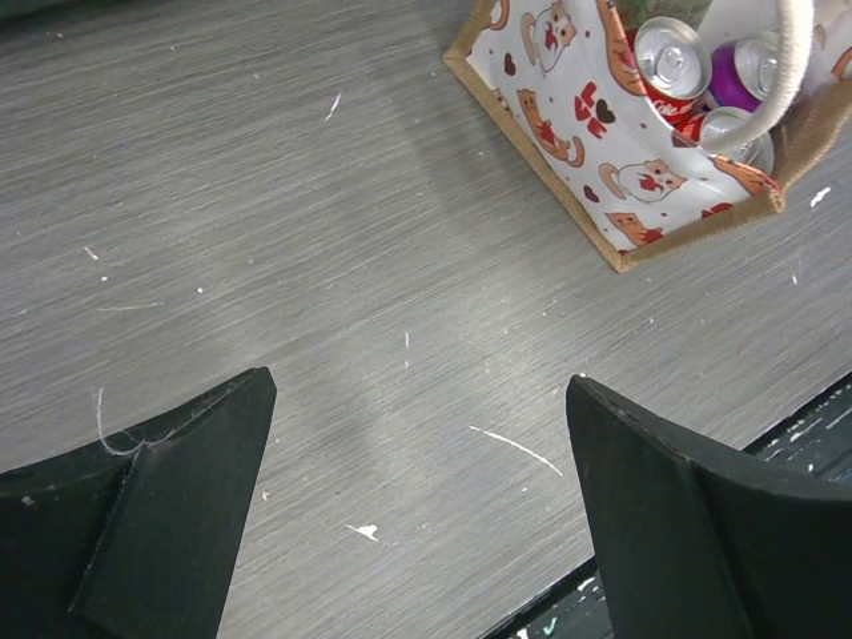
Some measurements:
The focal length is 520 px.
What's the distance from my viewpoint to the can at (743, 63), in cm? -> about 32.1 cm
Exercise: find the lateral displacement from the fingertips to the can at (743, 63). Measure in cm. -> right by 19.9 cm
How far do I need to slide sideways to line up with the bag at (646, 192), in cm? -> right by 13.7 cm
